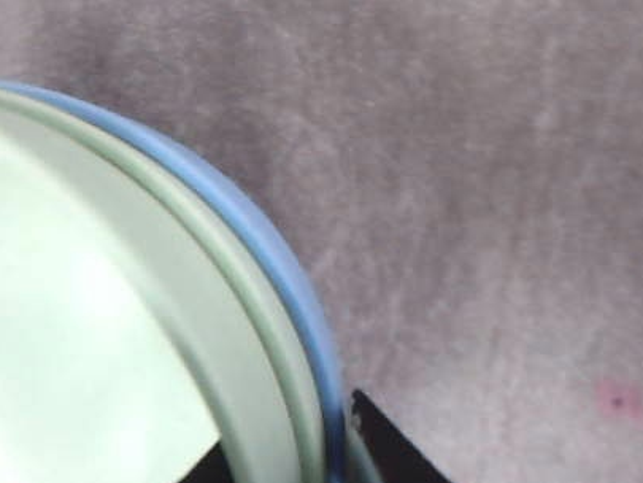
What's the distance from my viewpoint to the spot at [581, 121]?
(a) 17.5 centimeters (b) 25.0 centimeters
a
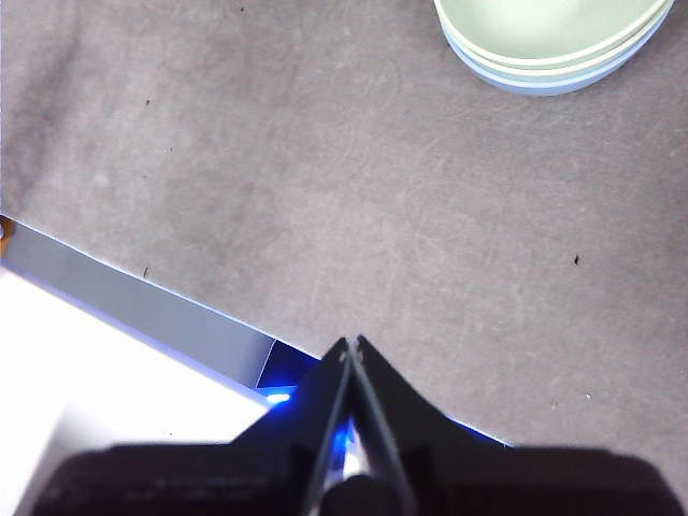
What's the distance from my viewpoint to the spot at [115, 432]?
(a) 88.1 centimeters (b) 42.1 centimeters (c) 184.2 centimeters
b
